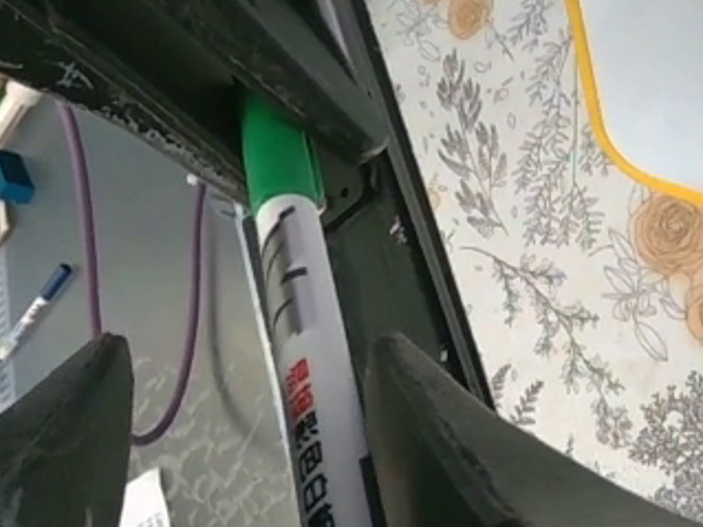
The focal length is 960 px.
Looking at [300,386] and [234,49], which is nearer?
[300,386]

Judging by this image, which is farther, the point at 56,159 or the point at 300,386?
the point at 56,159

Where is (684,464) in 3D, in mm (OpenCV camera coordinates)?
(131, 80, 399)

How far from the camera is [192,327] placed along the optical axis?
0.653 metres

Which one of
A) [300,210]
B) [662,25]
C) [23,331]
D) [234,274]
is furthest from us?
[23,331]

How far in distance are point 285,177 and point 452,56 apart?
0.389 metres

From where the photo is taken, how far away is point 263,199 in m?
0.153

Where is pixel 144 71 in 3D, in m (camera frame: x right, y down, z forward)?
(-0.035, -0.032, 0.156)

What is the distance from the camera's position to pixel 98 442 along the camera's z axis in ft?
0.342

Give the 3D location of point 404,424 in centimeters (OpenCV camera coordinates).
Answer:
(0.5, 1.7, 10.6)

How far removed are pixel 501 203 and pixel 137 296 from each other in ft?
1.106

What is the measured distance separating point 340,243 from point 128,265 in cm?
24.0

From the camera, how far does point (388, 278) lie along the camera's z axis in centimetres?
53.1

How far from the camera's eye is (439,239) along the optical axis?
51.8cm

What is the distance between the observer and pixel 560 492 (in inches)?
3.38

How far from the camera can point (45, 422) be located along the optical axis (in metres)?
0.099

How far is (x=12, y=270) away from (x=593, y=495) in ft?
2.878

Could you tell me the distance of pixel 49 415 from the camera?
0.101 m

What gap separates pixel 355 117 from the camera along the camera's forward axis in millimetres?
169

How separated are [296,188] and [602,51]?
252 mm

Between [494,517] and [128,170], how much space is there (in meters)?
0.714

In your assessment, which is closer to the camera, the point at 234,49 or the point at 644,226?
the point at 234,49

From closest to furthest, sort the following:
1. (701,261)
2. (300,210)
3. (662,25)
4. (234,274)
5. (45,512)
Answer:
(45,512) < (300,210) < (662,25) < (701,261) < (234,274)
